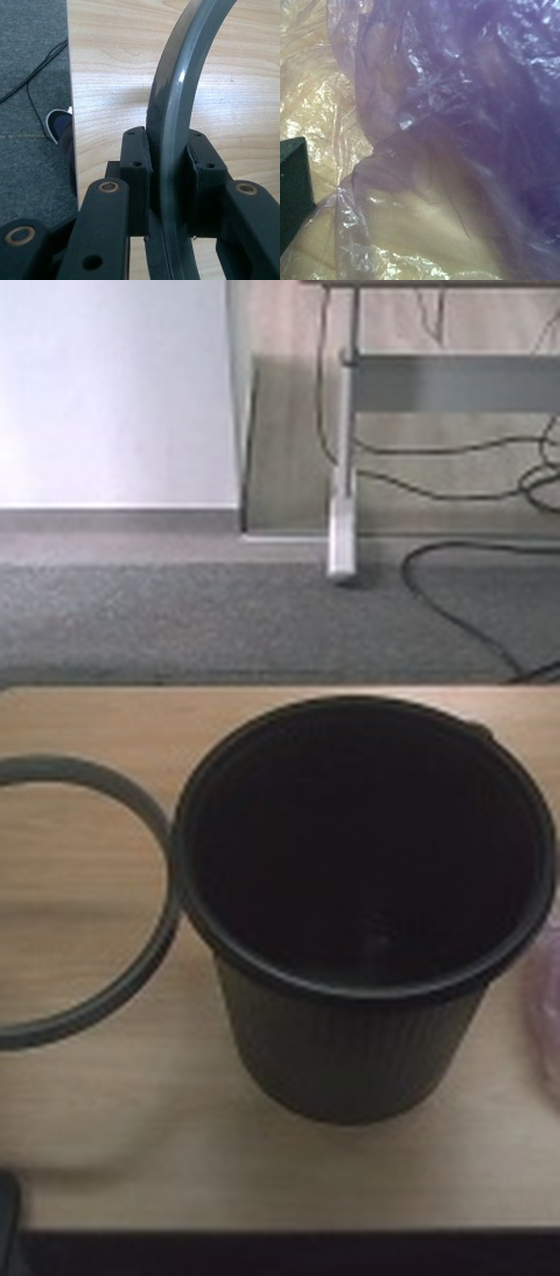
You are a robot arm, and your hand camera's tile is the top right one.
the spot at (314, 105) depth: 11.9 centimeters
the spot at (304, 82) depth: 12.2 centimeters
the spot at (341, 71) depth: 10.7 centimeters
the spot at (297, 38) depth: 13.3 centimeters
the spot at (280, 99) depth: 11.9 centimeters
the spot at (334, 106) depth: 10.1 centimeters
